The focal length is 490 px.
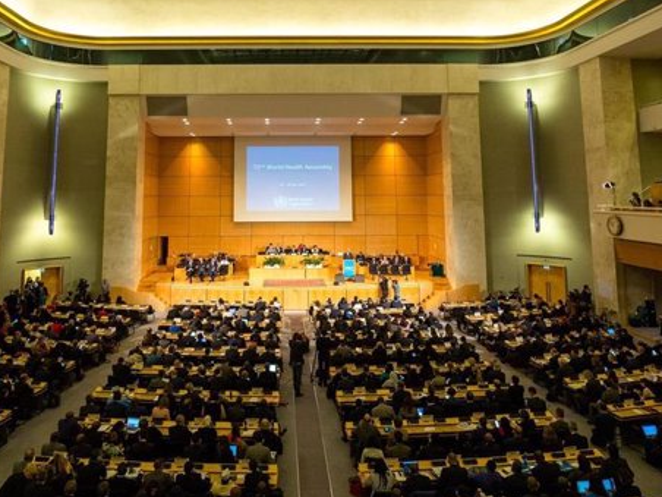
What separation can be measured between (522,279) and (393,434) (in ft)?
53.0

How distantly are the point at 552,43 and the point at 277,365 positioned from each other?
18193 mm

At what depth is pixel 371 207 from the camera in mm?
27355

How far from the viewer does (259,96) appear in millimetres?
21730

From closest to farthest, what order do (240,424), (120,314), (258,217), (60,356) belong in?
(240,424) → (60,356) → (120,314) → (258,217)

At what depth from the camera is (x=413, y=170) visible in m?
27.6

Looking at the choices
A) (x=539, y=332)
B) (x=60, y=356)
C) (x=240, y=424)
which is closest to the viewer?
(x=240, y=424)

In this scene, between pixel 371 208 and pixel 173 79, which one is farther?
pixel 371 208

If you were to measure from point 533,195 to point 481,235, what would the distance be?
274 centimetres

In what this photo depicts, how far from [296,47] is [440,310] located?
1295cm

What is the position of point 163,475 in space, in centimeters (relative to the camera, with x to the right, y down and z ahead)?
(-222, 299, 627)

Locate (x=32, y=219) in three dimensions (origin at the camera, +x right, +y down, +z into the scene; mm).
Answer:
(-12420, -1215, 19580)

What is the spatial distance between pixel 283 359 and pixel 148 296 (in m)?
9.23

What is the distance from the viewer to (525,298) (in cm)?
2052

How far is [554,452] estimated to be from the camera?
7596mm

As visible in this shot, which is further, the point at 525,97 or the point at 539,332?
the point at 525,97

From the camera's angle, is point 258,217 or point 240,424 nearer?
point 240,424

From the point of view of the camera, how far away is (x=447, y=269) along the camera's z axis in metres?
22.8

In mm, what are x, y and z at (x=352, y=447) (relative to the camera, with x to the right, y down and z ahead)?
(356, 3497, 8556)

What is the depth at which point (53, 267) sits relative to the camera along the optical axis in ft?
66.8

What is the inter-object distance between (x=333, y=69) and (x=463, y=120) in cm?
622

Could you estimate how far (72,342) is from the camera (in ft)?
43.5

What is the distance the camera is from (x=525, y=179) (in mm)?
22263
